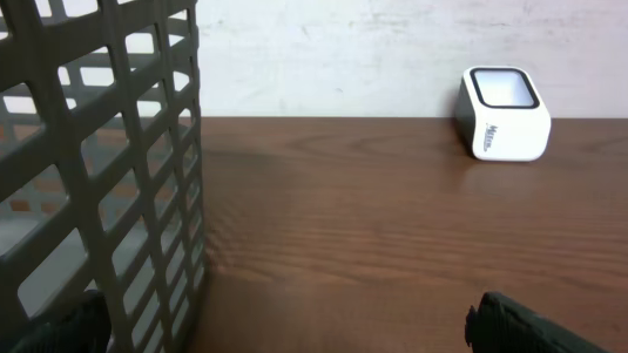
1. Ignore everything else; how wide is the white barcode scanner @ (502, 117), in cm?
11.4 cm.
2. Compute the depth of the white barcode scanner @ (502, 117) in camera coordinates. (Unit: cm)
44.9 cm.
